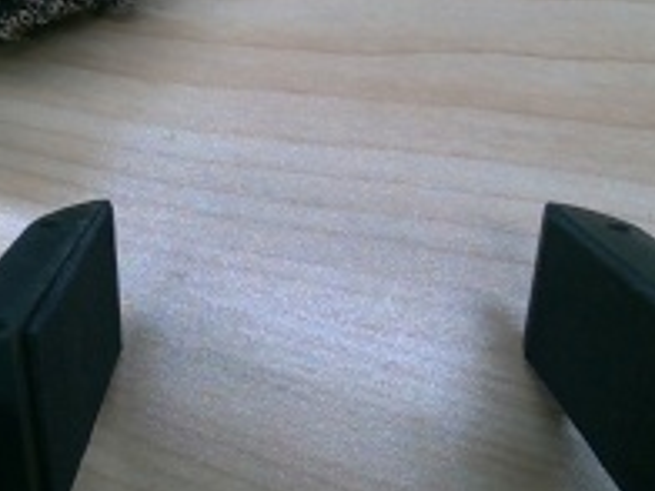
the spot at pixel (205,385) observed depth: 10 centimetres
estimated depth of the spot at pixel (335,462): 10 centimetres
the spot at pixel (289,11) z distance from camera: 14 centimetres
